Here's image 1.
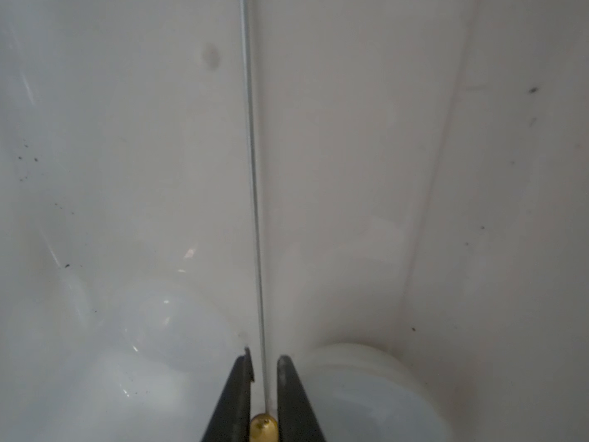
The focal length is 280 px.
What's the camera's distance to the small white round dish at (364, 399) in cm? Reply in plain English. Around 11.7 centimeters.
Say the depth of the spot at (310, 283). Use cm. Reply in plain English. Close to 11.7 centimeters.
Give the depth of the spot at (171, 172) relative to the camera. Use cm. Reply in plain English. It's 9.7 centimeters away.
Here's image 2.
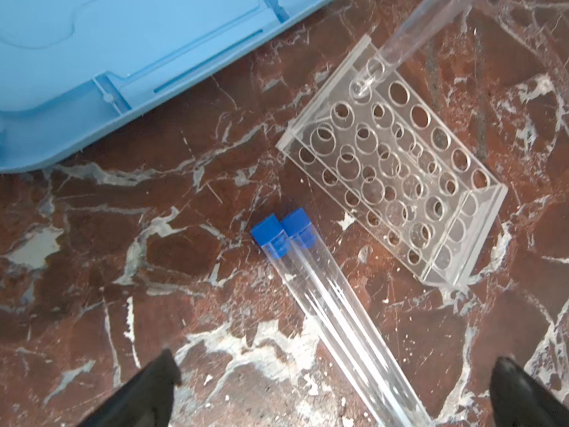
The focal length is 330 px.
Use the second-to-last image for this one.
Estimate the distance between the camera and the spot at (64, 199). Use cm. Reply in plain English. Around 10.8 centimeters.
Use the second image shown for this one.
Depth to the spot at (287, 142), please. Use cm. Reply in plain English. It's about 20.3 centimeters away.
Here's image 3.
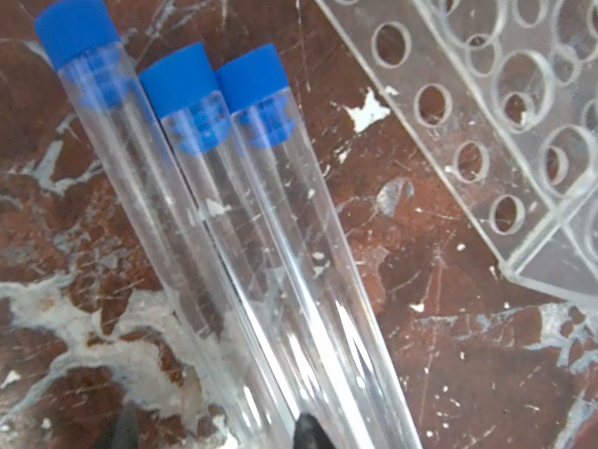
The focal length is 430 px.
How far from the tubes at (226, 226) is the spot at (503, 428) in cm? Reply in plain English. 11.0 centimeters
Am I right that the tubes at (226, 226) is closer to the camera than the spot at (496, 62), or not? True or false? true
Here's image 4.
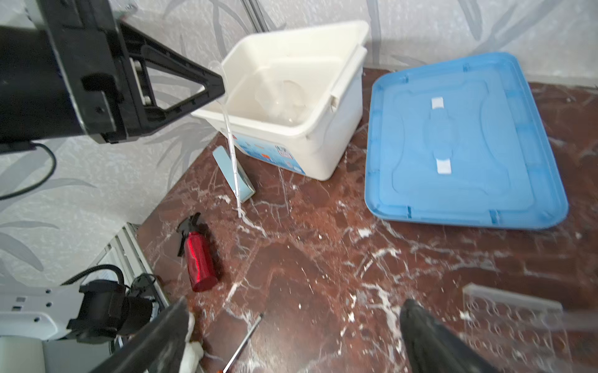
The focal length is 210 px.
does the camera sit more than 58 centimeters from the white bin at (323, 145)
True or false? false
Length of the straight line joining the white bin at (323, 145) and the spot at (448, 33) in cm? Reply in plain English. ~35.7 centimeters
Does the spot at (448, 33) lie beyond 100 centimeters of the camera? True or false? false
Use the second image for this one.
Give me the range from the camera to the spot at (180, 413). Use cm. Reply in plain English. I'd estimate 17.9 centimeters.
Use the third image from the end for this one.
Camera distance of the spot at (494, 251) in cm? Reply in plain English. Somewhere near 23.7 centimeters.
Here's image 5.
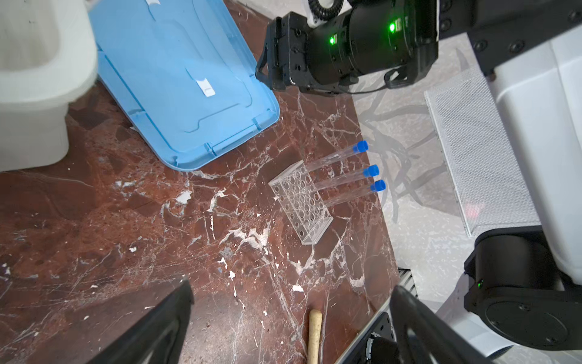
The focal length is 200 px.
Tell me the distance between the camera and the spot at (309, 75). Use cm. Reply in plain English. Its depth is about 23.3 centimeters.
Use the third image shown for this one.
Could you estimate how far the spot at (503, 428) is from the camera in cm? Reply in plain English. The spot at (503, 428) sits about 15.4 centimeters away.
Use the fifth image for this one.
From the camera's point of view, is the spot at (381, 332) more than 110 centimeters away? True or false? false
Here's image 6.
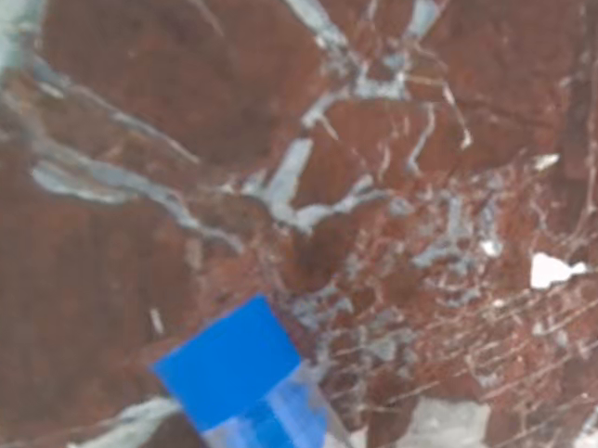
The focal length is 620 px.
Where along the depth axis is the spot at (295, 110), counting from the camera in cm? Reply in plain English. It's roughly 9.3 centimeters from the lens.
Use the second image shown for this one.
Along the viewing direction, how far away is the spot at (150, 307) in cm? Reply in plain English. It's about 17.9 centimeters away.
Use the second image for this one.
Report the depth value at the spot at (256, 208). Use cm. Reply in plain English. Its depth is about 19.6 centimeters.
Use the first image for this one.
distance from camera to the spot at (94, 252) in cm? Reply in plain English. 12.2 centimeters, roughly.
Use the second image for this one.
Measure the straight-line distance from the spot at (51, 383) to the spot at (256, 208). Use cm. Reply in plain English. That's roughly 11.6 centimeters.
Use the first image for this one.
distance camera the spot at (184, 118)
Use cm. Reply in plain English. About 8.7 centimeters.
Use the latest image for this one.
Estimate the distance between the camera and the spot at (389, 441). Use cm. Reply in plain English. It's 9.0 centimeters away.
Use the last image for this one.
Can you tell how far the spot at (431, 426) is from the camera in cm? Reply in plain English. I'd estimate 8.9 centimeters.
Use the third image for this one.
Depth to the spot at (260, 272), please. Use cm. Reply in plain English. Looks like 11.4 centimeters.
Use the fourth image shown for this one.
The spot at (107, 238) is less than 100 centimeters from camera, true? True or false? true
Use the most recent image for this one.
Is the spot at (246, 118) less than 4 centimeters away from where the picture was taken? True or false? false
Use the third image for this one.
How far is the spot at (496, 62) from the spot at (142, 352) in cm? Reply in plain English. About 12.1 centimeters.
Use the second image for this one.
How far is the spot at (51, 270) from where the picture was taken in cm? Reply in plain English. Depth: 17.1 centimeters.
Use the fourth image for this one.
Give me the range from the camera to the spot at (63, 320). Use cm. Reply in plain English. Its depth is about 30.7 centimeters.
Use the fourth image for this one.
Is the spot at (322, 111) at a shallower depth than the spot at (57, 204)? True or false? true
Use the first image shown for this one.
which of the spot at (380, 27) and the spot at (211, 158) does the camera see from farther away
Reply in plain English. The spot at (211, 158).
